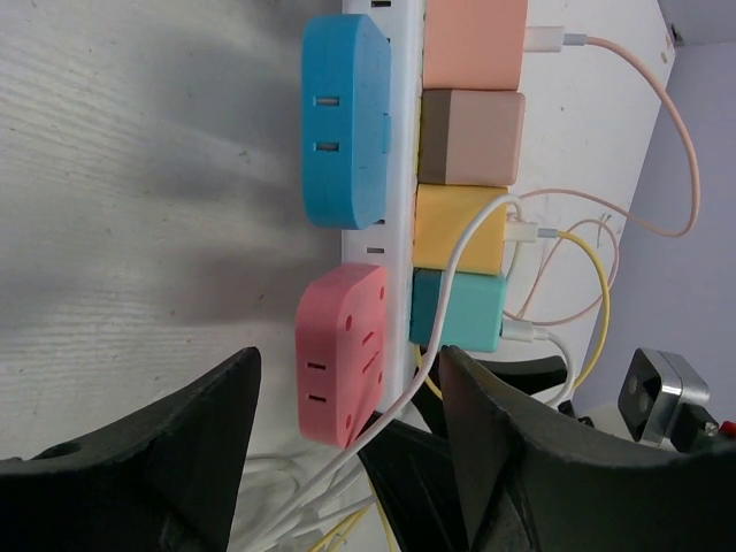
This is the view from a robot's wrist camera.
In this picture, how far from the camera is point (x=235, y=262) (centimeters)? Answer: 21.1 cm
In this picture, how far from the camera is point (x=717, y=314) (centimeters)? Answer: 59.2 cm
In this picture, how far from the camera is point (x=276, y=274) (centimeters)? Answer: 23.0 cm
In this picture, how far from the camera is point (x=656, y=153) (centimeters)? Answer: 65.6 cm
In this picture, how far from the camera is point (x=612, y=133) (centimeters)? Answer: 50.8 cm
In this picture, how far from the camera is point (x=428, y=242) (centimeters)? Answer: 20.4 cm
